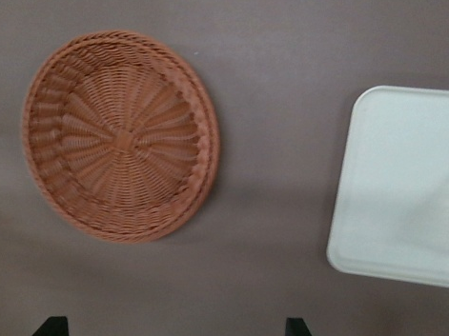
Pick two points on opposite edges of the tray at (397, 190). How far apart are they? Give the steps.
True size ≈ 27.0 cm
Opposite edges: (417, 282), (432, 90)
Size in the image = √((432 − 417)² + (282 − 90)²) = 193 px
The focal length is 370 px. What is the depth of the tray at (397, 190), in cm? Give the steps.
Distance from the camera = focal length × true size ÷ size in the image = 370 × 27.0 ÷ 193 = 51.8 cm
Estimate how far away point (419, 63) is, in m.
0.47
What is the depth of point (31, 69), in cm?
56.8
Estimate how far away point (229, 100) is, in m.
0.53
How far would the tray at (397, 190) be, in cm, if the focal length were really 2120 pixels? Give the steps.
Distance from the camera = focal length × true size ÷ size in the image = 2120 × 27.0 ÷ 193 = 296.6 cm
